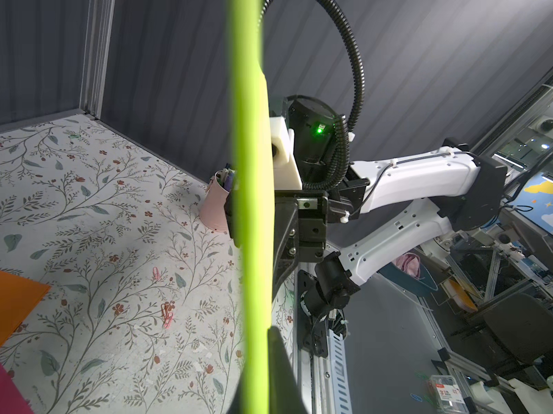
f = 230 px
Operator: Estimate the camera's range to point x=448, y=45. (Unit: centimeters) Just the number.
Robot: 55.7
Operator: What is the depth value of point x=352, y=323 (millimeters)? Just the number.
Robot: 608
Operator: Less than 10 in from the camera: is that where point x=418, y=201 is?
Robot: no
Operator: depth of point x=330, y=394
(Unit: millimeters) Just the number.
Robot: 439
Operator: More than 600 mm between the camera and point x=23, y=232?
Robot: no
